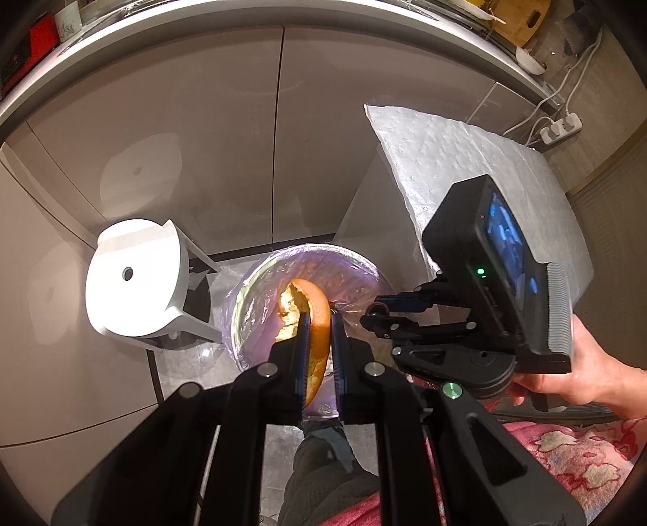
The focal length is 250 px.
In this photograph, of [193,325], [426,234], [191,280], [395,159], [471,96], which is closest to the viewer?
[426,234]

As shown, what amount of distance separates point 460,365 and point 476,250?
0.072 meters

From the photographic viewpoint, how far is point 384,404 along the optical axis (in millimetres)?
62

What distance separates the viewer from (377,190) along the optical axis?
1.313 feet

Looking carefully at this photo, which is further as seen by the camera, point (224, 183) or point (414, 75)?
point (224, 183)

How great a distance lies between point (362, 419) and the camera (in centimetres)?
7.0

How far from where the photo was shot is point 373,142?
489 mm

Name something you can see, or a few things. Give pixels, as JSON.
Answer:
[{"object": "orange peel", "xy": [313, 324]}]

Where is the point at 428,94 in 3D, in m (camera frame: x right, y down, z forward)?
(0.213, -0.327, 0.368)

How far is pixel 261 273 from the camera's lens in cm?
36.5

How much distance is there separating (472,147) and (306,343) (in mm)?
421

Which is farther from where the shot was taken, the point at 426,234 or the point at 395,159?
the point at 395,159

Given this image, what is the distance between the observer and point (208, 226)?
0.646m

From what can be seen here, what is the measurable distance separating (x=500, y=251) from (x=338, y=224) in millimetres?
781

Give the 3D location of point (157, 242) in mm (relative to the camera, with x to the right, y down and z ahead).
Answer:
(-358, -45, 468)

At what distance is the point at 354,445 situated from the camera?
0.733 m

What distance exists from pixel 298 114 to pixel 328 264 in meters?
0.269

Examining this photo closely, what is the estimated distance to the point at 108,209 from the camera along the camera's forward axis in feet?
1.359
